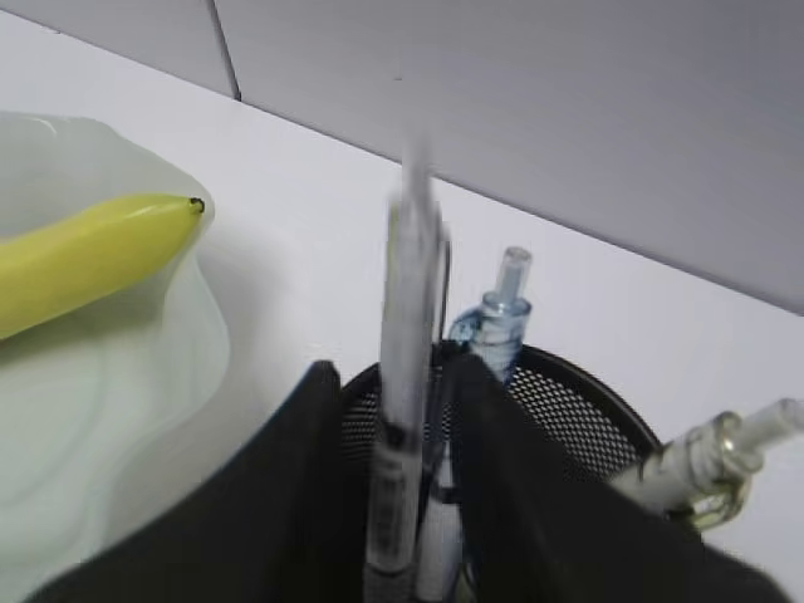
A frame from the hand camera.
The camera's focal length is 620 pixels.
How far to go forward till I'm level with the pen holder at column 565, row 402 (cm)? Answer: 1.1 cm
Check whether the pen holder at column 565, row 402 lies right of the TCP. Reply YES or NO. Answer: YES
